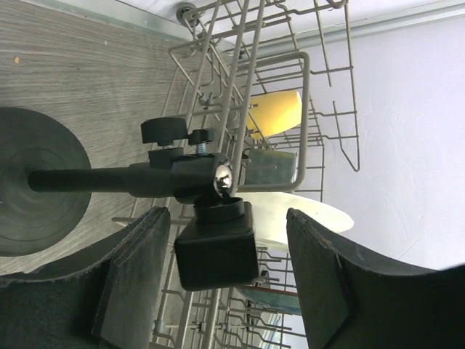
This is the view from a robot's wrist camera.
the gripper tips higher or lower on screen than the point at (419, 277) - higher
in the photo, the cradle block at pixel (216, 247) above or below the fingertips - below
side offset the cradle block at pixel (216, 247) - left: 4 mm
